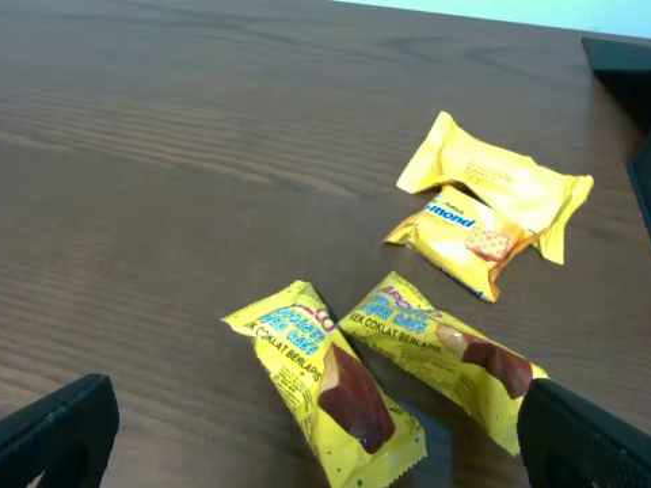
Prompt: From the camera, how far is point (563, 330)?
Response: Roughly 25.3 cm.

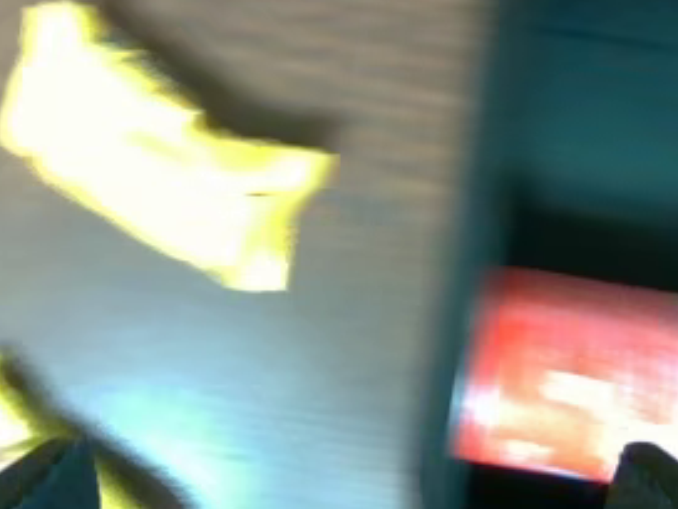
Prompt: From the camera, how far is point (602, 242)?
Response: Roughly 30.7 cm.

